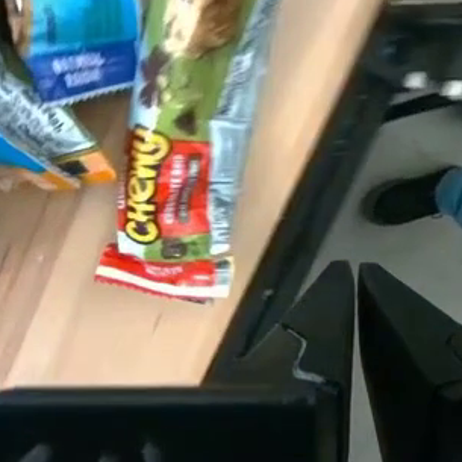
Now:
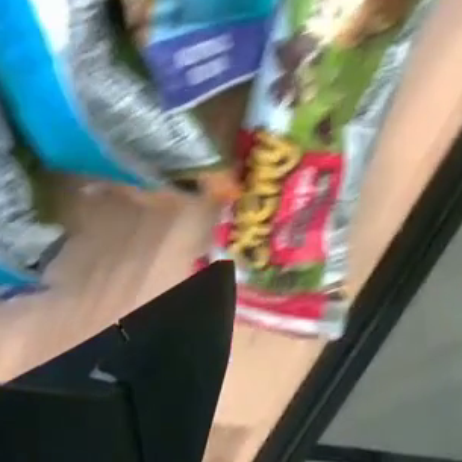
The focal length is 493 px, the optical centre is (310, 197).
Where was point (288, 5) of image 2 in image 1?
[147, 32]
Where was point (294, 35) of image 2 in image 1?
[152, 53]
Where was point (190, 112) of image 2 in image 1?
[67, 107]
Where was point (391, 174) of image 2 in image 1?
[265, 169]
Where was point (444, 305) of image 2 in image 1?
hidden
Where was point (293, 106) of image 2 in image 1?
[158, 106]
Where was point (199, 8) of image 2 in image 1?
[68, 31]
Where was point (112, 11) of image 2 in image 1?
[2, 32]
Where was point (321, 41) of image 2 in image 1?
[171, 55]
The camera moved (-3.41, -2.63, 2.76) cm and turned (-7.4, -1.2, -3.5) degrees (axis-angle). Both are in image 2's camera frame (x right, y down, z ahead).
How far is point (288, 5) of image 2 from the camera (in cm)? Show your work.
Match in image 1: (147, 32)
Lens distortion: small
With the camera's turn undone = (147, 32) rotated by (7.4, 1.2, 3.5) degrees = (163, -51)
Parallax in x = 163 - 288 = -125 px
Pixels from centre = 163 - 310 = -147 px
Depth = (focal length · move right - pixels from centre · move ahead) / parallax = (493 · (-3.41) - (-147) · 2.76) / (-125) = (-1681.13 - (-405.72)) / (-125) = -1275.41 / (-125) = 10.2 cm
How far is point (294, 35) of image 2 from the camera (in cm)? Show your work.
Match in image 1: (152, 53)
Lens distortion: small
With the camera's turn undone = (152, 53) rotated by (7.4, 1.2, 3.5) degrees = (167, -28)
Parallax in x = 167 - 294 = -127 px
Pixels from centre = 167 - 310 = -143 px
Depth = (focal length · move right - pixels from centre · move ahead) / parallax = (493 · (-3.41) - (-143) · 2.76) / (-127) = (-1681.13 - (-394.68)) / (-127) = -1286.45 / (-127) = 10.1 cm
